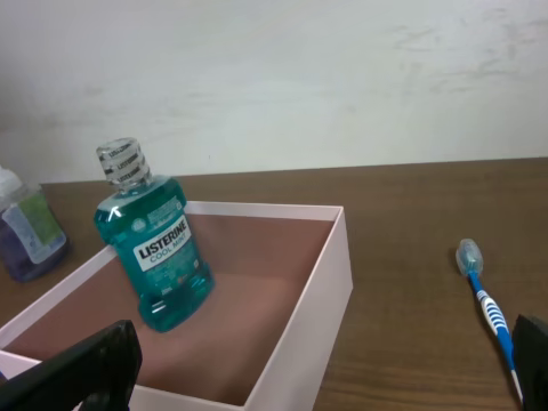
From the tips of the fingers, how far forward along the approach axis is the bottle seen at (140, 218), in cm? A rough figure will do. Around 19 cm forward.
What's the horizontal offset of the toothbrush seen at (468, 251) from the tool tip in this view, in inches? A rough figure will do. About 6 in right.
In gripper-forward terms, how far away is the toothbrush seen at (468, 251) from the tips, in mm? Around 236 mm to go.
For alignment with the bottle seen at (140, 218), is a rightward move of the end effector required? no
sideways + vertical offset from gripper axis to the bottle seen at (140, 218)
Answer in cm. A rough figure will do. Go 14 cm left and 6 cm down.
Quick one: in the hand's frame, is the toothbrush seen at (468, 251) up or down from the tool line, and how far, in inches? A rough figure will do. Shift 5 in down.
